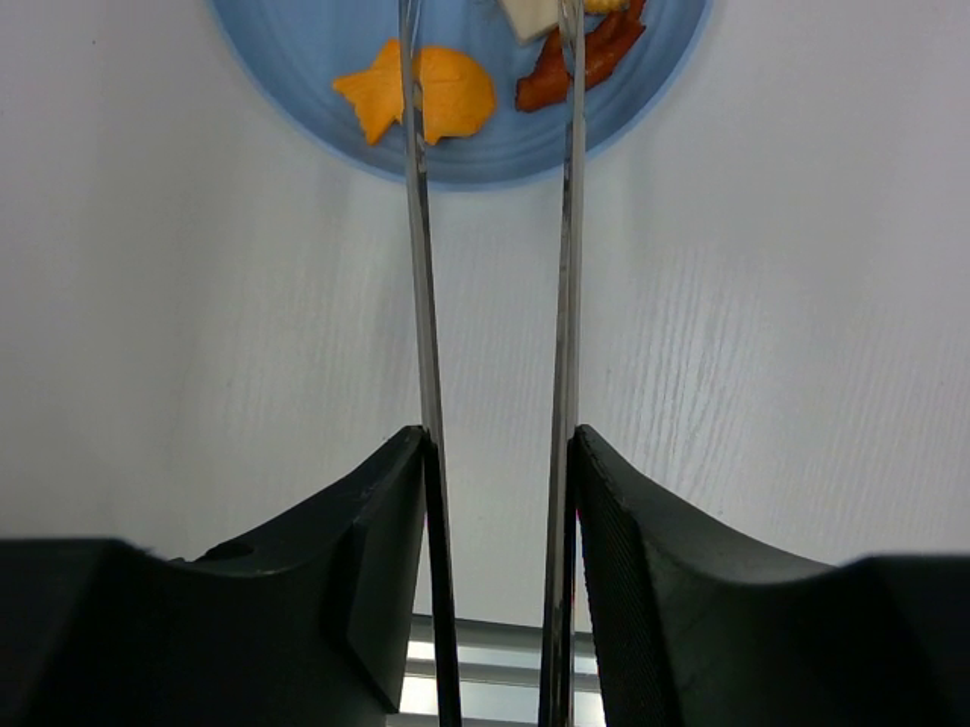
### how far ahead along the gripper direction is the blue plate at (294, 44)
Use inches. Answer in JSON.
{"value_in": 6.6}

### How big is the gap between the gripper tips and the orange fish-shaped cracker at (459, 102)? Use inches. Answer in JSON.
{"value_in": 5.8}

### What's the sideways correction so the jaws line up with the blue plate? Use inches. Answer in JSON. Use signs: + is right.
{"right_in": -3.2}

